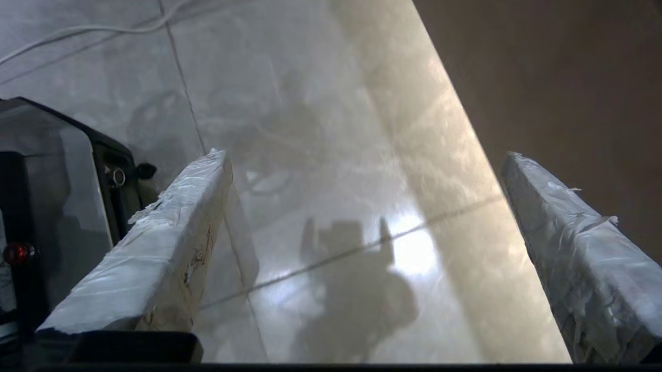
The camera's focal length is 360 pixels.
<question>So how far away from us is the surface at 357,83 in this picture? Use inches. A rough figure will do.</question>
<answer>24 in.</answer>
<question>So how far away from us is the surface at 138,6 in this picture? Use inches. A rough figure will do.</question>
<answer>27 in.</answer>
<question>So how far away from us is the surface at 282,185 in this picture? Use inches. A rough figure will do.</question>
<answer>24 in.</answer>
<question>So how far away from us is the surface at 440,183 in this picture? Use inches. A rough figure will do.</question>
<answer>23 in.</answer>
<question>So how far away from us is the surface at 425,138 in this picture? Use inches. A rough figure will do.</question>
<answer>23 in.</answer>
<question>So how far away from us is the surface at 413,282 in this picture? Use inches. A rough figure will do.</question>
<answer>23 in.</answer>
